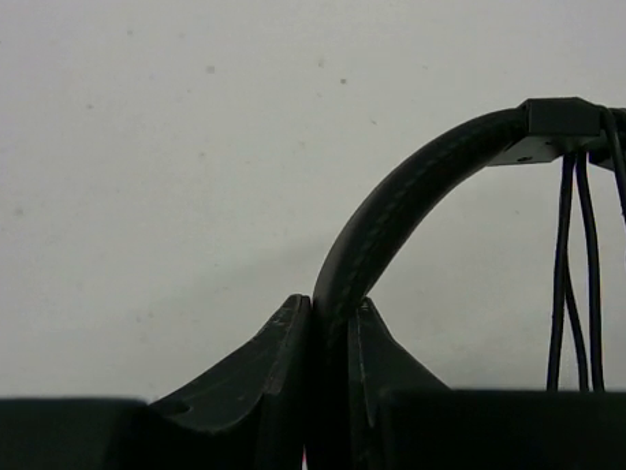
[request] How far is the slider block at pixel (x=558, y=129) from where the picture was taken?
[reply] 137 millimeters
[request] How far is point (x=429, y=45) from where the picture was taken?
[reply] 450 millimeters
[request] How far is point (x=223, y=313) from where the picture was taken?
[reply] 350 millimeters
